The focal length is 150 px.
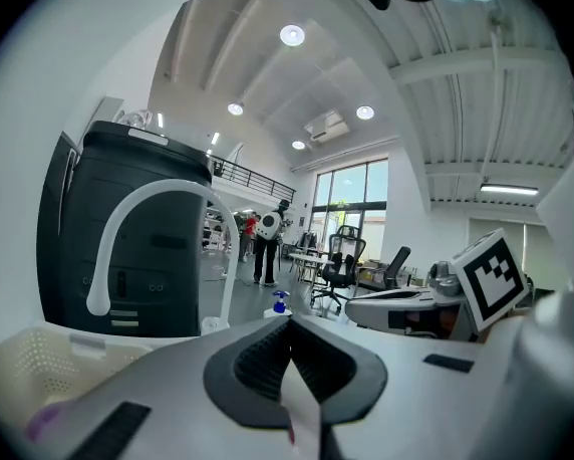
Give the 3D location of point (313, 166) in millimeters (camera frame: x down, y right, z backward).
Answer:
(-2760, 1143, -6267)

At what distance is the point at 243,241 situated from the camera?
12.587ft

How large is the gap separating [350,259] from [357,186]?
13.713ft

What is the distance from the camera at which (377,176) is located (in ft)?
15.179

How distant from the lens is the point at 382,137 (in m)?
3.967

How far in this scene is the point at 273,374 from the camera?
70 millimetres

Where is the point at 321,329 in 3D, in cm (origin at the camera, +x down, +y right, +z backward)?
(5.7, 2.0, -7.6)

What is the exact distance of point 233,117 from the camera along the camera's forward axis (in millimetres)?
4671

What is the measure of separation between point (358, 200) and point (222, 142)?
17.589 ft

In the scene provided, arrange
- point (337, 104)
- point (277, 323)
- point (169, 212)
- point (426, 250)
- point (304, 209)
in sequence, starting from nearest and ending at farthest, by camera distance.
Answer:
point (277, 323), point (169, 212), point (426, 250), point (337, 104), point (304, 209)

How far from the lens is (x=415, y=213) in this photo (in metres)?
3.323

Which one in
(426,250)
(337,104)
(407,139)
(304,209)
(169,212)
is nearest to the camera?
(169,212)

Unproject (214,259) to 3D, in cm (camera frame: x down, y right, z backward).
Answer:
(73.9, -184.6, -357.7)

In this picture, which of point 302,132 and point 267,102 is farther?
point 302,132

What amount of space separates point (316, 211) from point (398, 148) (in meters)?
3.781

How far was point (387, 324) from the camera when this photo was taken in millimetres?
120

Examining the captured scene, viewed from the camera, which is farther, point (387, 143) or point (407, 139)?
point (387, 143)

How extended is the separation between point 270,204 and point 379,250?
4.499 m

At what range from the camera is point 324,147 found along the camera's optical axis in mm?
5756

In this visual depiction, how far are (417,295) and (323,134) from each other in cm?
552.1

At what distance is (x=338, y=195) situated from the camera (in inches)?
224.34

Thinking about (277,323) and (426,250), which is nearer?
(277,323)

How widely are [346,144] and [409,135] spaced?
407.5cm
